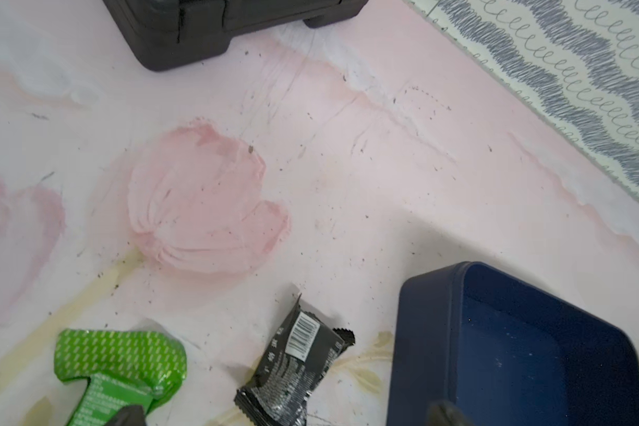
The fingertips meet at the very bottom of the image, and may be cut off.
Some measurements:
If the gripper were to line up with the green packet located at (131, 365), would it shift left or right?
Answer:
left
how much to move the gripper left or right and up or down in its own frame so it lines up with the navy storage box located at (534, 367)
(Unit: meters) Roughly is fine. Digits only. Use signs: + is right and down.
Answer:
+0.22, +0.16
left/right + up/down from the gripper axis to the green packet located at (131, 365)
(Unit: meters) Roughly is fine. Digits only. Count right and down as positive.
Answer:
-0.09, +0.06
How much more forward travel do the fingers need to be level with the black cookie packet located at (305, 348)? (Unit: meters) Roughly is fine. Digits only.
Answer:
0.10
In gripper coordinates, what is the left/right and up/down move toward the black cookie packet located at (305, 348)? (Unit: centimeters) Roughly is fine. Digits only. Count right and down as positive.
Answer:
+1, +7
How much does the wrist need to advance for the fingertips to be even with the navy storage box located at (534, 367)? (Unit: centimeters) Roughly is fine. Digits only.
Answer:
16
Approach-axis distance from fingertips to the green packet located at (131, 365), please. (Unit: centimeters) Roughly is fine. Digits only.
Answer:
8
